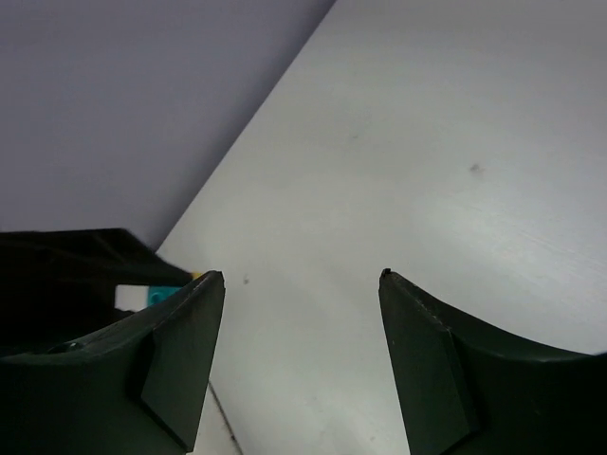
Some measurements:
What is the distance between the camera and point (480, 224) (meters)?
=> 0.385
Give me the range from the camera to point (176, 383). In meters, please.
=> 0.097
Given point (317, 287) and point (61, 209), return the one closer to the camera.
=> point (317, 287)
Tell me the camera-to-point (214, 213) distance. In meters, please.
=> 0.709
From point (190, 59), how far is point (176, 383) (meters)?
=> 0.720
